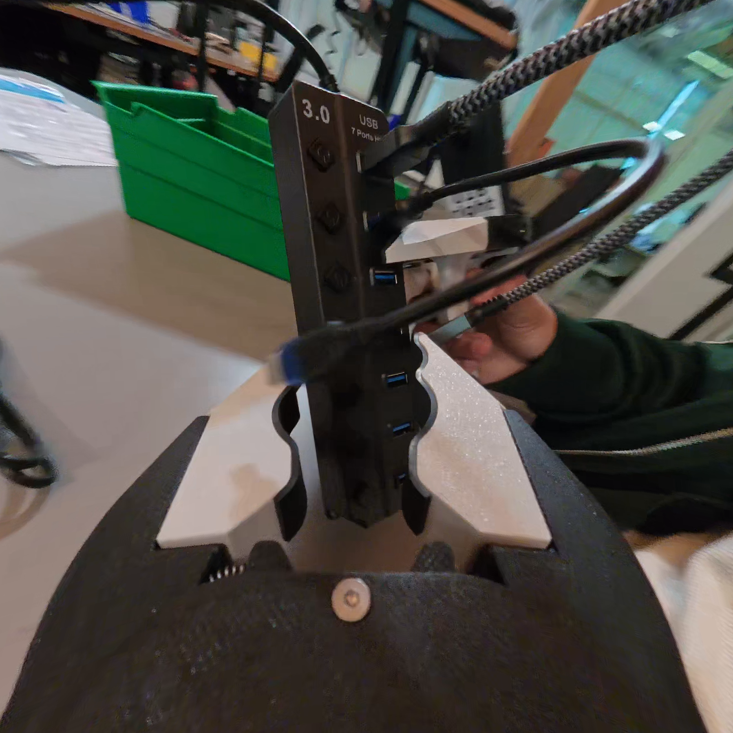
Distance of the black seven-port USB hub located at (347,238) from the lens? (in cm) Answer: about 12.8 centimetres
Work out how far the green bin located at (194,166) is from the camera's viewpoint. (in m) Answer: about 0.288 metres
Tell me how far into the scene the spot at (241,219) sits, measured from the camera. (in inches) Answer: about 12.4 inches
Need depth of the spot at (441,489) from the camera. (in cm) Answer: about 7.1 centimetres
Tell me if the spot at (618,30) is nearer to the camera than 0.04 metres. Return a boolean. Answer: false
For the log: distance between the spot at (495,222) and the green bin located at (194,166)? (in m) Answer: about 0.267 metres
